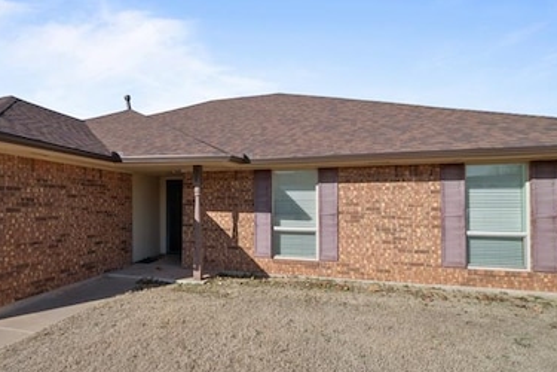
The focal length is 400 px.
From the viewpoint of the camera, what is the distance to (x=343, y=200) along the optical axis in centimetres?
901

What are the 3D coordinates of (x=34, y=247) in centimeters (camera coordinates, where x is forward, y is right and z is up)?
(647, -433, -109)

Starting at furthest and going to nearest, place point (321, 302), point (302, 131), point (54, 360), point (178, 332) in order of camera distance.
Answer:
1. point (302, 131)
2. point (321, 302)
3. point (178, 332)
4. point (54, 360)

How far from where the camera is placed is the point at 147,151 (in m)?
8.41

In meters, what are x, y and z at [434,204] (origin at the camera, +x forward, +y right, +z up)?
(8.69, 3.00, -0.38)

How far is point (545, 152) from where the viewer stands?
783cm

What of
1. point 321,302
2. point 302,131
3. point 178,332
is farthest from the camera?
point 302,131

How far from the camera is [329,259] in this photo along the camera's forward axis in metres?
9.02

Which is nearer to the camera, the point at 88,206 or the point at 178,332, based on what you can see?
the point at 178,332

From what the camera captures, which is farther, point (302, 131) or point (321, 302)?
point (302, 131)

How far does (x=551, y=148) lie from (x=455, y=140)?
1.44 metres

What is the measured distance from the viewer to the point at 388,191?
8871mm

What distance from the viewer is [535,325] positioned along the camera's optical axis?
659 cm

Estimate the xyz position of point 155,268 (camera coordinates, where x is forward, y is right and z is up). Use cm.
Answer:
(982, -317, -211)

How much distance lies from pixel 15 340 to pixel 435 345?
5.43 metres

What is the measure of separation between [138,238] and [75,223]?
10.5 ft

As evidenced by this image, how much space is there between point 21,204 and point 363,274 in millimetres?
6822

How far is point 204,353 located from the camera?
4634mm

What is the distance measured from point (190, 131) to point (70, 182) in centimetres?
409

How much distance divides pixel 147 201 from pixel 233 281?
4.31 m

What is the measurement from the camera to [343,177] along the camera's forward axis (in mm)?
9036

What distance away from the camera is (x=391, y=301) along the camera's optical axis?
296 inches
